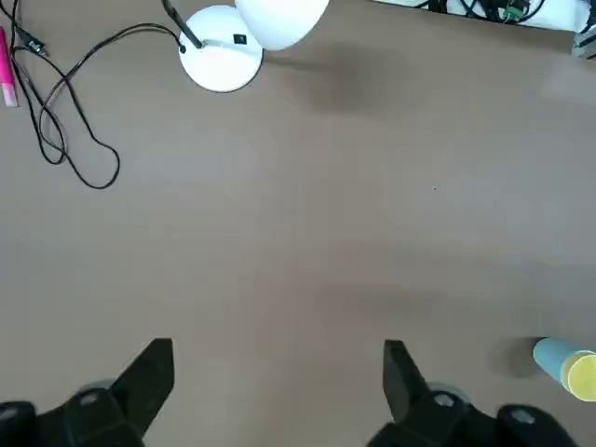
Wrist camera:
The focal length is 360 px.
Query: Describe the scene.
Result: A mostly empty beige surface is seen from above, with two black gripper fingers at the bottom edge. A white lamp with a black cord sits at the top, beside a partly visible pink item on the left. A light blue cup with a yellow inside lies at the right.
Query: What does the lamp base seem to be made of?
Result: White plastic or painted metal
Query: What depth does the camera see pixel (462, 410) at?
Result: 9.2 centimetres.
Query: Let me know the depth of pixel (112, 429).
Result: 7.8 centimetres.
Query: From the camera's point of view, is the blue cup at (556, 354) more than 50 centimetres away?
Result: Yes.
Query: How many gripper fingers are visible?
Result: Two
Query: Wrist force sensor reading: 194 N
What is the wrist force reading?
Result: The wrist force sensor reads 194 N.
